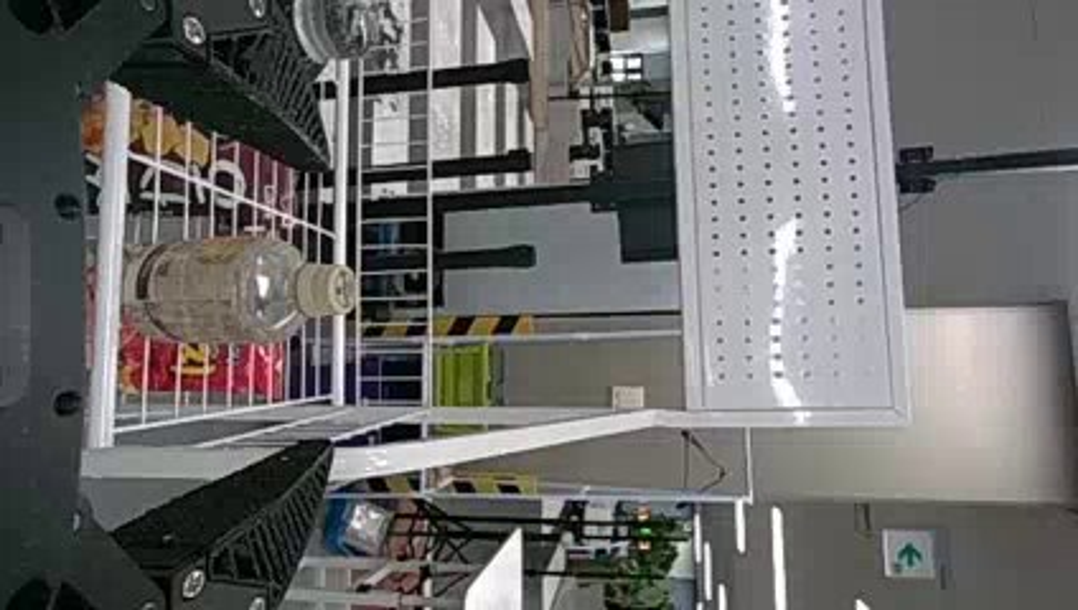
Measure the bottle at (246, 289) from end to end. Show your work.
True size ≈ 12.9 cm
Endpoints: (123, 289), (354, 289)
Size in the image = 354 − 123 = 231 px
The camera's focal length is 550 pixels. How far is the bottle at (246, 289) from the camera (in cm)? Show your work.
Distance from the camera = focal length × true size / size in the image = 550 × 12.9 / 231 = 30.7 cm
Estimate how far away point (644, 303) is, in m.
2.186
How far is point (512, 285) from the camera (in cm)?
227.2
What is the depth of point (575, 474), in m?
2.092
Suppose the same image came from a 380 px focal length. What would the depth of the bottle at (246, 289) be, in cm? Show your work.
Distance from the camera = focal length × true size / size in the image = 380 × 12.9 / 231 = 21.2 cm
